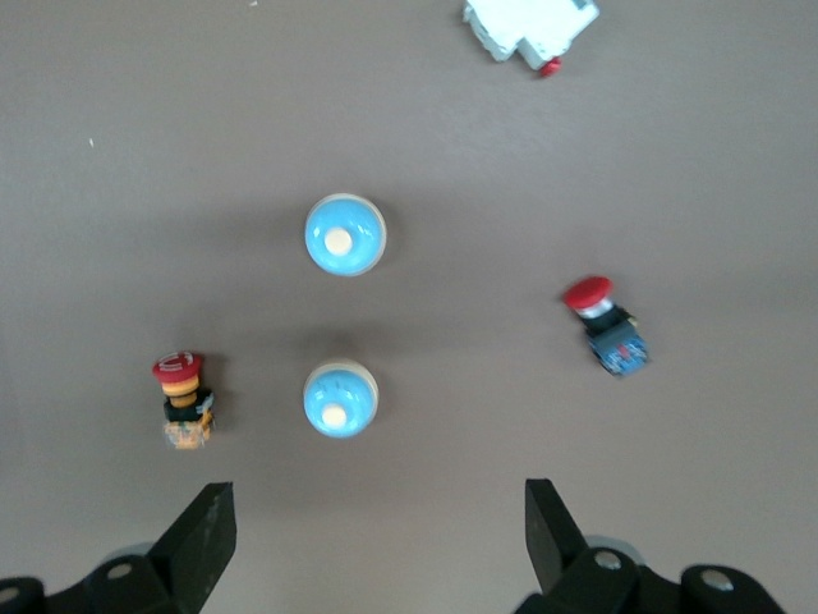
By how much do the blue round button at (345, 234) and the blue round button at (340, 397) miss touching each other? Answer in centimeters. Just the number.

8.3

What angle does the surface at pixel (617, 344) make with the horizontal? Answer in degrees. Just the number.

6

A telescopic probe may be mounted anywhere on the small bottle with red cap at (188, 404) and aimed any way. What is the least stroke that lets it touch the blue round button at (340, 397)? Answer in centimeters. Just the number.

8.7

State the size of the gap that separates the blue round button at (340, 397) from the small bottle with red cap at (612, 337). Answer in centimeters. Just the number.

16.9

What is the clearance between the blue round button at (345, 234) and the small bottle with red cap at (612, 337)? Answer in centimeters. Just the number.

14.7

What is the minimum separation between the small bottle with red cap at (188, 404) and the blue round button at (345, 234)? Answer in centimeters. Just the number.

14.0

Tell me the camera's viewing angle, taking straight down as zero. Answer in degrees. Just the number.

16

